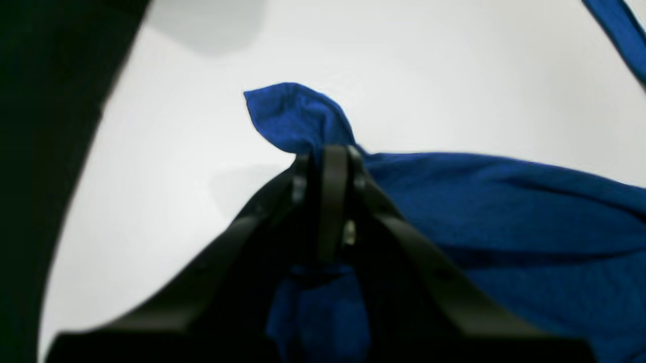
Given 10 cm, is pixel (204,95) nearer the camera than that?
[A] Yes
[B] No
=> [B] No
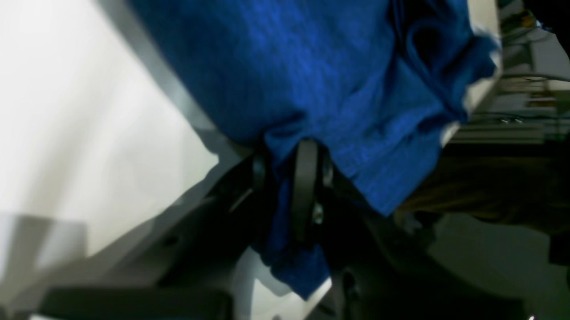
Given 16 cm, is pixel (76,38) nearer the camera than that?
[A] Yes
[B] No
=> [A] Yes
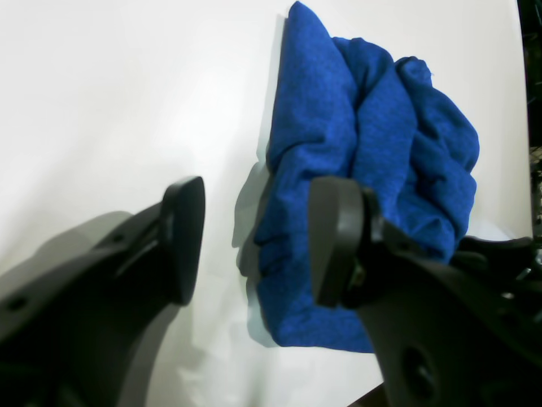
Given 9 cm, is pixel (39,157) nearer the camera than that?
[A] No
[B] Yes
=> [A] No
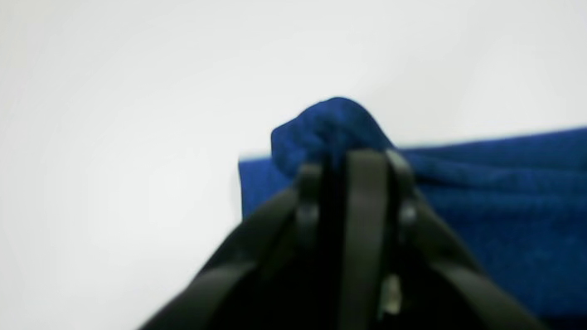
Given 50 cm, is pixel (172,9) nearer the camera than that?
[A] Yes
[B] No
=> [A] Yes
